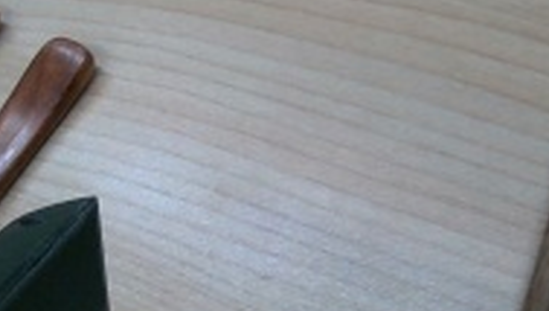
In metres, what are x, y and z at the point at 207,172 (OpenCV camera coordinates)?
(-0.016, 0.004, 0.152)

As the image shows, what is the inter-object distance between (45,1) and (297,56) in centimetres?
7.9

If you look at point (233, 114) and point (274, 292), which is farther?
point (233, 114)

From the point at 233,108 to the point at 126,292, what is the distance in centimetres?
5.1

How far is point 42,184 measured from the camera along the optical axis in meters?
0.159

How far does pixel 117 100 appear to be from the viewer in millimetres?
167

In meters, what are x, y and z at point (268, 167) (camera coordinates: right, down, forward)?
(-0.001, 0.003, 0.150)

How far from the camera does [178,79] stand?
166mm

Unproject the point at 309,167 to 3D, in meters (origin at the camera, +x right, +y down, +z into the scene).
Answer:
(0.008, 0.003, 0.148)

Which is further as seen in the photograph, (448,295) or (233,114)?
(233,114)

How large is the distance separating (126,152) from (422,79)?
0.075m

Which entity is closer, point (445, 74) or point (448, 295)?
point (448, 295)

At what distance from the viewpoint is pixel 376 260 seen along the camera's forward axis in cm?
13.5

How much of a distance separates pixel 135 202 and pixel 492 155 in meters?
0.084

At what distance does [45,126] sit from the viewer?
162 mm

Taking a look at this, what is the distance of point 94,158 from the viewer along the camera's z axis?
160 millimetres

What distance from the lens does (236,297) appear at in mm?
136

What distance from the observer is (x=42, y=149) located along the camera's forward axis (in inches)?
6.44

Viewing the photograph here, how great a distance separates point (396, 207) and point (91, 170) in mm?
75

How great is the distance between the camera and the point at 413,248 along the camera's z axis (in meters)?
0.134
